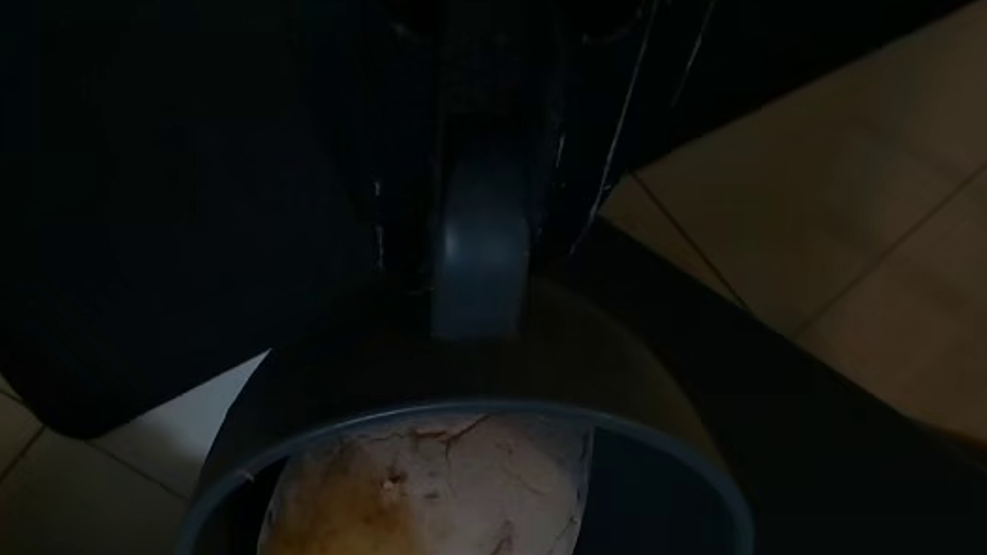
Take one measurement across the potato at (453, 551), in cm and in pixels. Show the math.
Actual size ≈ 4.9 cm
Endpoints: (258, 551), (570, 551)
Size in the image = 570 - 258 = 312 px
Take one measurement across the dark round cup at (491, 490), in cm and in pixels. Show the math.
Actual size ≈ 7.1 cm
Endpoints: (184, 524), (722, 465)
Size in the image = sqrt((722 - 184)^2 + (524 - 465)^2) = 541 px
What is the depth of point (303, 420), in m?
0.085
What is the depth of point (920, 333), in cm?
90.8
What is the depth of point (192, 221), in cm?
66.9
